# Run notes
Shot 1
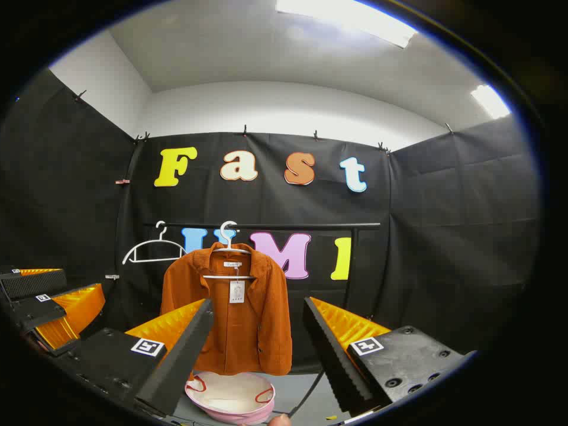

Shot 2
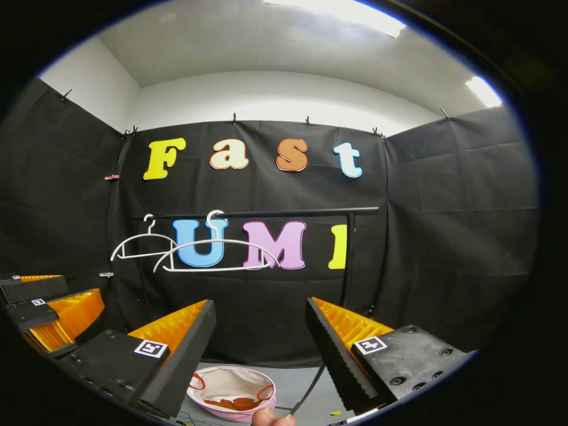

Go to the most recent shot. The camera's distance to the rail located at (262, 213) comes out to 46 cm.
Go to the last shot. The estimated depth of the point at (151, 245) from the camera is 89 cm.
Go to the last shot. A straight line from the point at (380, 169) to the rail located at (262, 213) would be 112 cm long.
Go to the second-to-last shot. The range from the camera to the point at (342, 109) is 175 cm.
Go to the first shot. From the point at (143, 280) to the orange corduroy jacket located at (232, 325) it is 78 cm.
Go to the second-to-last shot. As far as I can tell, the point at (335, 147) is 129 cm from the camera.
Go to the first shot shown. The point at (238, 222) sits 106 cm from the camera.
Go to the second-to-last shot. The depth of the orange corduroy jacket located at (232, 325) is 54 cm.
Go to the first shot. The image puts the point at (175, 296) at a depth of 44 cm.
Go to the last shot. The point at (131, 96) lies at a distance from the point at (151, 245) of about 189 cm.
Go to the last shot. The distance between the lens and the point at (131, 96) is 112 cm.
